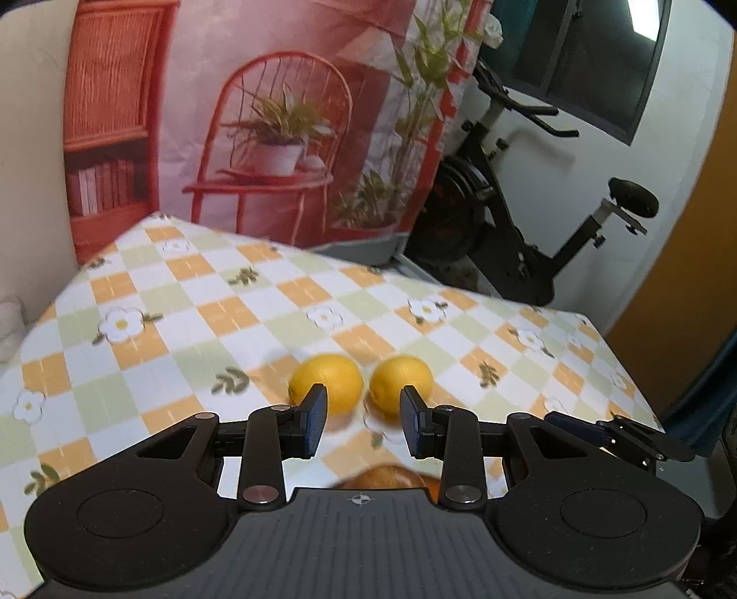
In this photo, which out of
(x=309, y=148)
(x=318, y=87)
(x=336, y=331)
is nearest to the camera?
(x=336, y=331)

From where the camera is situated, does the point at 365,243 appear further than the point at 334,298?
Yes

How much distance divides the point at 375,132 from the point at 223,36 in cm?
57.0

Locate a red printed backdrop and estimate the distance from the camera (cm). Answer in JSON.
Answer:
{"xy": [276, 115], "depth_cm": 71.6}

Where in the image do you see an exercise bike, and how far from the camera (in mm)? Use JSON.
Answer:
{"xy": [506, 249], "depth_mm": 1250}

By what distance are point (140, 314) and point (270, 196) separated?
2.047 ft

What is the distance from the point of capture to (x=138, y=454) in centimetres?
6.8

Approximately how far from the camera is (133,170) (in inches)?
21.84

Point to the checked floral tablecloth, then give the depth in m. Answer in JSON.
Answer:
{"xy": [207, 332], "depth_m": 0.337}

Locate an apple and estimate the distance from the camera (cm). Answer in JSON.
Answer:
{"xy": [387, 477], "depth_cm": 20.5}

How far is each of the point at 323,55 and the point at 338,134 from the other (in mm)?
249

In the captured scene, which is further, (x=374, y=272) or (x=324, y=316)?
(x=374, y=272)

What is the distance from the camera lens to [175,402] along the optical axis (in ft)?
0.86

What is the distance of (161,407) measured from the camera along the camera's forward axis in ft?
0.83

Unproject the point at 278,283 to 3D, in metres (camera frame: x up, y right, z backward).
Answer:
(0.037, -0.107, -0.438)

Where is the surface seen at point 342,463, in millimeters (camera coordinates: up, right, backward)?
(-126, -16, -268)

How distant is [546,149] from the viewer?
1.24m

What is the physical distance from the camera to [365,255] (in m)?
1.33

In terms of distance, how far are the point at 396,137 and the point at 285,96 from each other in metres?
0.46

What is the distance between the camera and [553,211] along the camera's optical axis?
4.242ft

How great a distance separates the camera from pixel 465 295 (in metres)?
0.56
